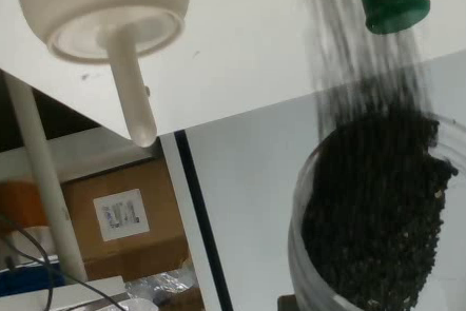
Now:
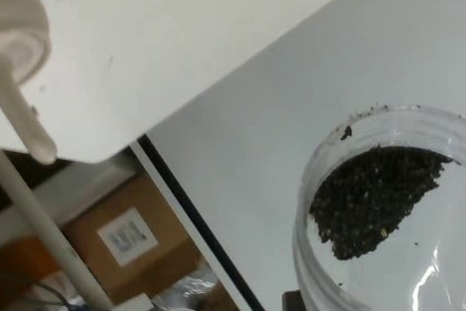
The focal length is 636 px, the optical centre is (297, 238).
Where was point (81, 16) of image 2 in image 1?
[193, 5]
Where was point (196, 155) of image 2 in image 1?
[220, 162]
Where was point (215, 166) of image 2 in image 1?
[235, 178]
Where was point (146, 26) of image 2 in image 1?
[242, 34]
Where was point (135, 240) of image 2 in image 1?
[127, 221]
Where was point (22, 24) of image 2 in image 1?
[169, 5]
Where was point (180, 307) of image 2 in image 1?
[145, 298]
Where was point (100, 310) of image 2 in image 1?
[75, 279]
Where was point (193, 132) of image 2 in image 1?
[225, 139]
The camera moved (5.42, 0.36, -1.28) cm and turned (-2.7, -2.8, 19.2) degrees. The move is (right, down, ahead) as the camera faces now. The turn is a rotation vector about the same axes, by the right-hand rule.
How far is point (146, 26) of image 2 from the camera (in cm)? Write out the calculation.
Same point in image 1: (242, 34)
Lens distortion: small
With the camera's turn undone = (242, 34) rotated by (2.7, 2.8, -19.2) degrees = (202, 27)
Disparity in x = 202 - 146 = 56 px
Pixels from centre = 202 - 297 = -95 px
Depth = (focal length * move right - pixels from centre * move ahead) / disparity = (636 * 5.42 - (-95) * (-1.28)) / 56 = (3447.12 - 121.6) / 56 = 3325.52 / 56 = 59.4 cm
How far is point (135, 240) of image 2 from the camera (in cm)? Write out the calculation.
Same point in image 1: (127, 221)
Lens distortion: small
With the camera's turn undone = (127, 221) rotated by (2.7, 2.8, -19.2) degrees = (158, 243)
Disparity in x = 158 - 135 = 23 px
Pixels from centre = 158 - 297 = -139 px
Depth = (focal length * move right - pixels from centre * move ahead) / disparity = (636 * 5.42 - (-139) * (-1.28)) / 23 = (3447.12 - 177.92) / 23 = 3269.2 / 23 = 142.1 cm
